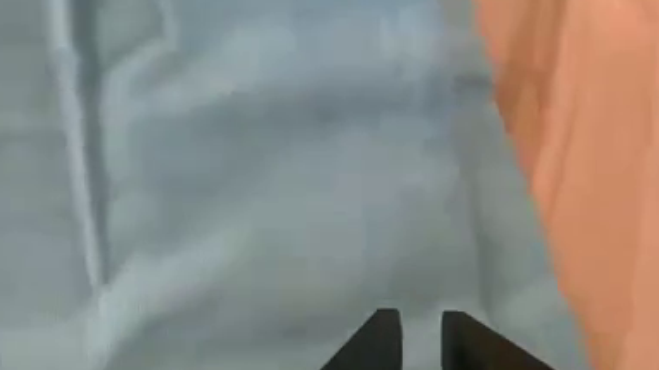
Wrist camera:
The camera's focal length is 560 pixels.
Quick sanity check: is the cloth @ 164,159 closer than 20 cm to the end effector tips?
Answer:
yes
